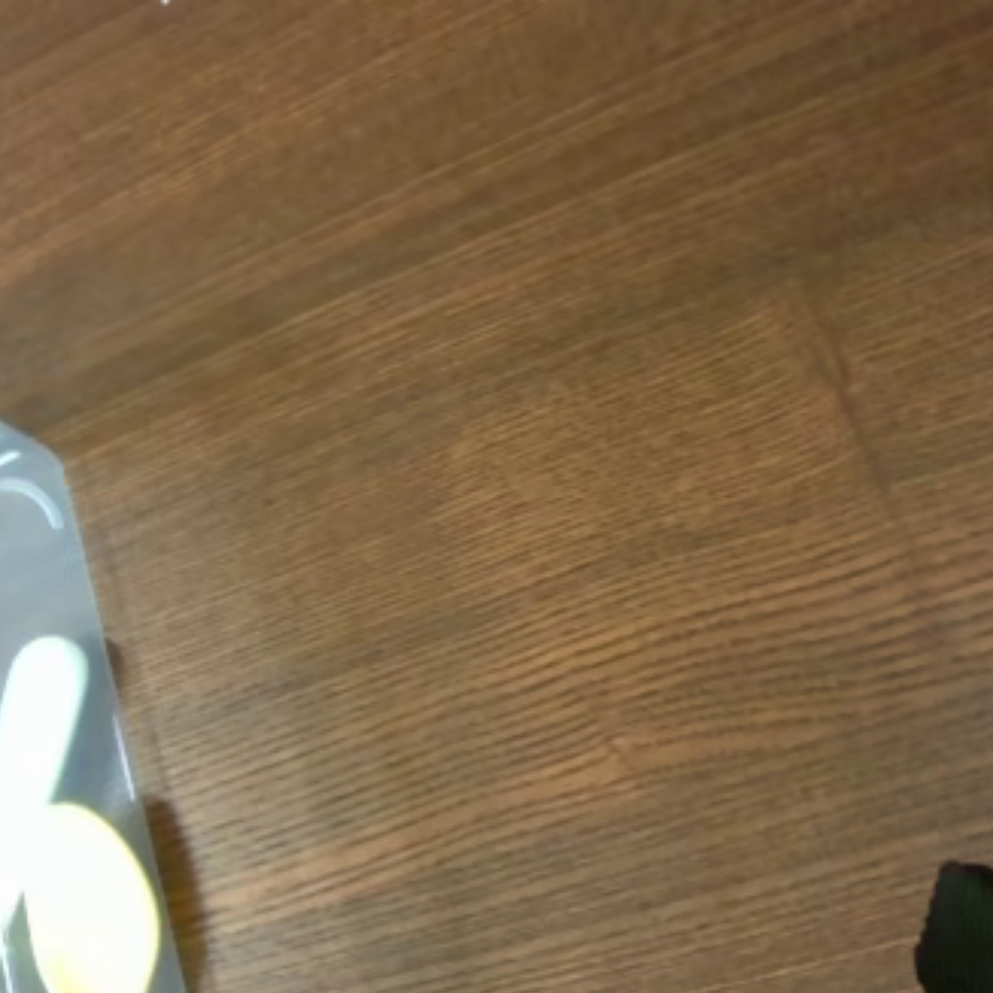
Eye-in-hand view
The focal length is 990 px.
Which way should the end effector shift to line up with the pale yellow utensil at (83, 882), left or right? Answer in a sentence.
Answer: To center on the pale yellow utensil at (83, 882), the arm must translate left.
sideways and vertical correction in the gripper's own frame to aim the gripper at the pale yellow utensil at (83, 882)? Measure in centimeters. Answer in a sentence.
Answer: Aligning the claw with the pale yellow utensil at (83, 882) in the gripper's frame takes 8.7 cm to the left and 10.1 cm down.
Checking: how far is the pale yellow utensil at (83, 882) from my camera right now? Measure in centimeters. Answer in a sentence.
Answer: From where the picture was taken, the pale yellow utensil at (83, 882) is about 23.6 cm away.
